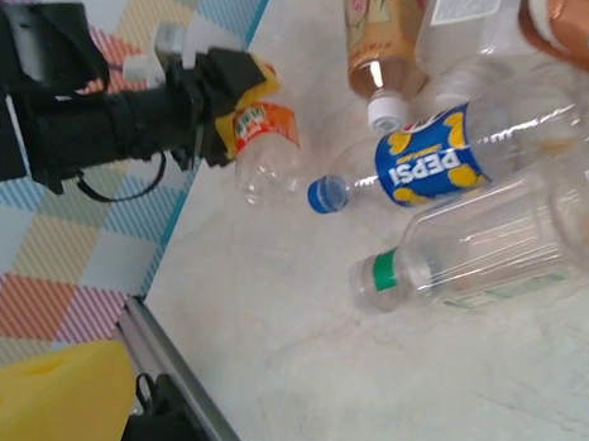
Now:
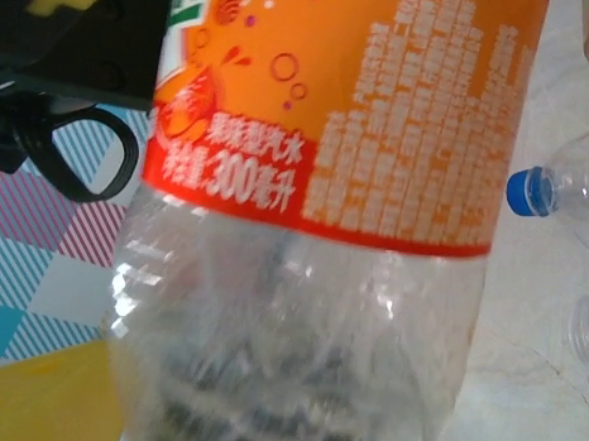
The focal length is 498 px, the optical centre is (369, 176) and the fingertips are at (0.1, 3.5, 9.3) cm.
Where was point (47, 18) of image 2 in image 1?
out of view
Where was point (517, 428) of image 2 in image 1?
[336, 371]
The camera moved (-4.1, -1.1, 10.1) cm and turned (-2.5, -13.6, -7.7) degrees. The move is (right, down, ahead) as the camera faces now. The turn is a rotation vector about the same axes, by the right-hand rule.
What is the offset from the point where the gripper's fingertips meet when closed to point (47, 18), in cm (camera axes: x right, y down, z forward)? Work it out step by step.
Same point in image 1: out of view, so can't triangulate
Depth ~ 7.4 cm
Right of the camera = (x - centre x) * depth / focal length = (47 - 369) * 7.4 / 498 = -4.8 cm
Down from the camera = (y - centre y) * depth / focal length = (18 - 176) * 7.4 / 498 = -2.3 cm
Offset = (right, down, depth) - fingertips = (-4.8, -2.3, 7.4) - (0.1, 3.5, 9.3) = (-4.9, -5.8, -1.9) cm
Would closing now pinch that exact spot? no
